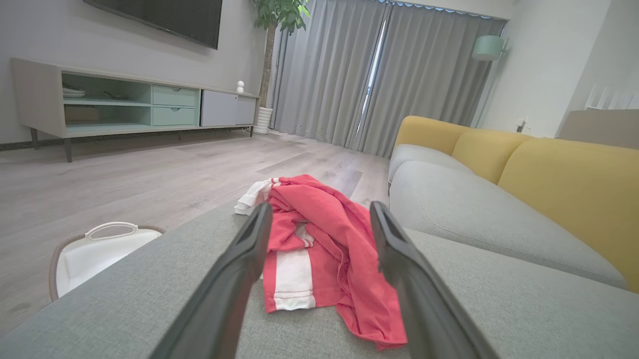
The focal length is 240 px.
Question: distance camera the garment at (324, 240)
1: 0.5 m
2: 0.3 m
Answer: 2

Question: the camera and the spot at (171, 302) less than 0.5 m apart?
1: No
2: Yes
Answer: 2

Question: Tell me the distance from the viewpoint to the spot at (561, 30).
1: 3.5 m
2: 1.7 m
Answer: 2

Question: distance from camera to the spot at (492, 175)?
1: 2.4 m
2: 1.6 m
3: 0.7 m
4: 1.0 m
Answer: 2

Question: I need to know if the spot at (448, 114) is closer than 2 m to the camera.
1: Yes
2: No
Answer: 2

